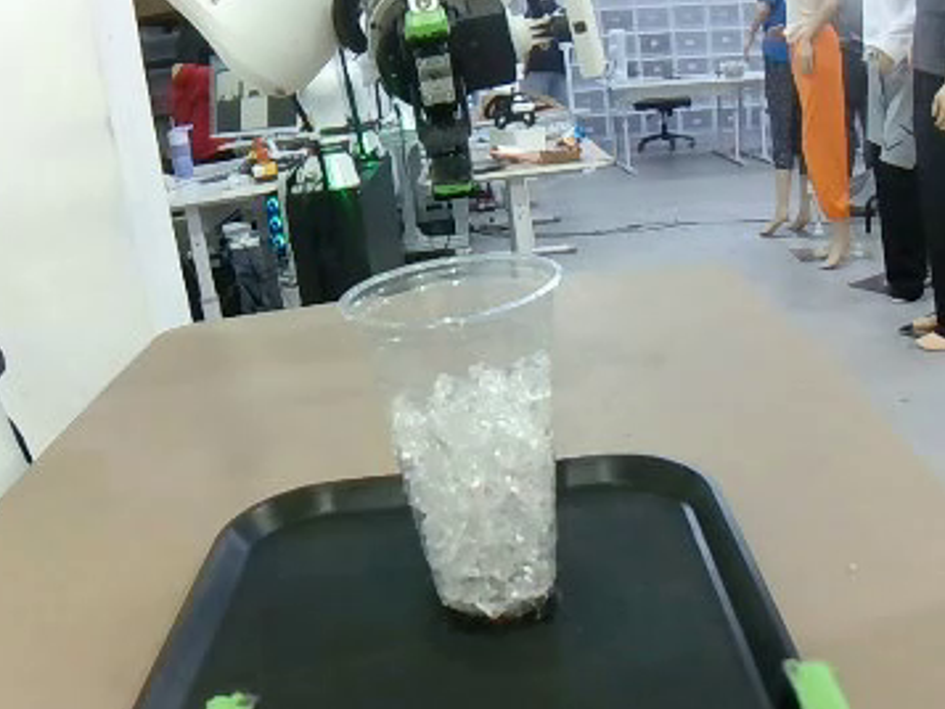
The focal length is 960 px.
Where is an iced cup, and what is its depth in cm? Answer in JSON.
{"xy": [456, 329], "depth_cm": 34.7}
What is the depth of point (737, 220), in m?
4.797
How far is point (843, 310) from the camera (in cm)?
338.8
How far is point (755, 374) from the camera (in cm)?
62.0
